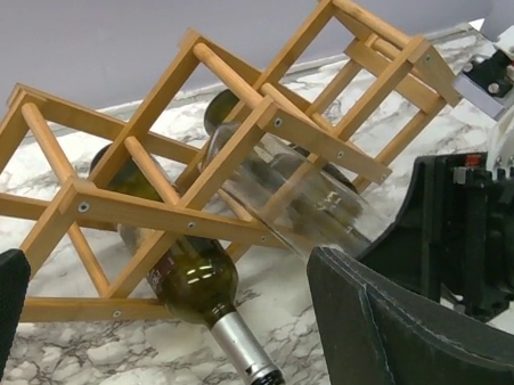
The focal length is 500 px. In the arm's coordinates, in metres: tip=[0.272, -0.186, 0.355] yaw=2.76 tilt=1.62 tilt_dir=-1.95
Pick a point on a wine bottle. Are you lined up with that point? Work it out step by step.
Wine bottle: pixel (192, 278)
Where the gripper would land if lowered vertically: below the image
Error right in the image ~ 0.004 m
Error up in the image ~ 0.146 m
Image right, in the arm's axes = (cos(yaw), sin(yaw)) = (cos(2.76), sin(2.76)) = (-0.928, 0.372)
Image up, in the arm's axes = (-sin(yaw), cos(yaw)) = (-0.372, -0.928)
Move = error right * image right + error up * image up = 0.004 * (-0.928, 0.372) + 0.146 * (-0.372, -0.928) = (-0.058, -0.134) m
New position = tip + move = (0.272, -0.186) + (-0.058, -0.134) = (0.214, -0.320) m
Length of the move = sqrt((-0.058)**2 + (-0.134)**2) = 0.146 m
Lined up (within 0.02 m)? 0.146 >= 0.02, so no
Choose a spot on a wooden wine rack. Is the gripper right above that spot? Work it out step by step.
Wooden wine rack: pixel (276, 109)
Where the gripper would land if lowered vertically: below the image
Error right in the image ~ 0.066 m
Error up in the image ~ 0.193 m
Image right, in the arm's axes = (cos(yaw), sin(yaw)) = (cos(2.76), sin(2.76)) = (-0.928, 0.372)
Image up, in the arm's axes = (-sin(yaw), cos(yaw)) = (-0.372, -0.928)
Move = error right * image right + error up * image up = 0.066 * (-0.928, 0.372) + 0.193 * (-0.372, -0.928) = (-0.133, -0.155) m
New position = tip + move = (0.272, -0.186) + (-0.133, -0.155) = (0.139, -0.341) m
Length of the move = sqrt((-0.133)**2 + (-0.155)**2) = 0.204 m
Lined up (within 0.02 m)? 0.204 >= 0.02, so no
